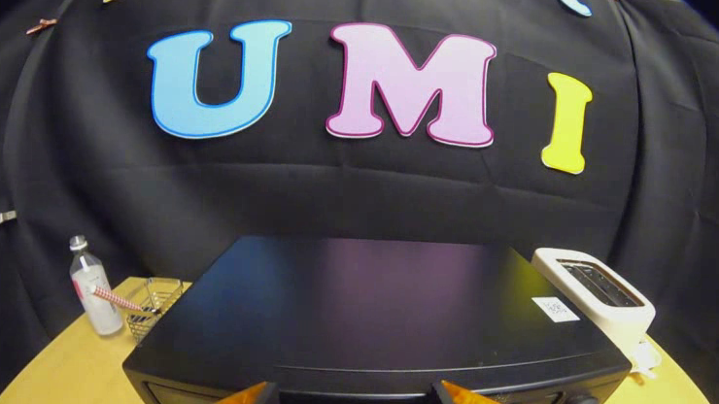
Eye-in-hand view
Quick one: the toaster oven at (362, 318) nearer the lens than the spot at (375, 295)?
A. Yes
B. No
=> A. Yes
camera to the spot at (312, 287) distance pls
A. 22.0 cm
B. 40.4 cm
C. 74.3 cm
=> A. 22.0 cm
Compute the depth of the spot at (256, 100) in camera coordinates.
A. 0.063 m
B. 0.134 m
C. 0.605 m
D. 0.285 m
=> C. 0.605 m
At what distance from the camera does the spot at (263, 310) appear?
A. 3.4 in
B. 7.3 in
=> B. 7.3 in
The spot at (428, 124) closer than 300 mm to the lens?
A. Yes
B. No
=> B. No
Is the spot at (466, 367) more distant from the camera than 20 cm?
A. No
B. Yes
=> A. No
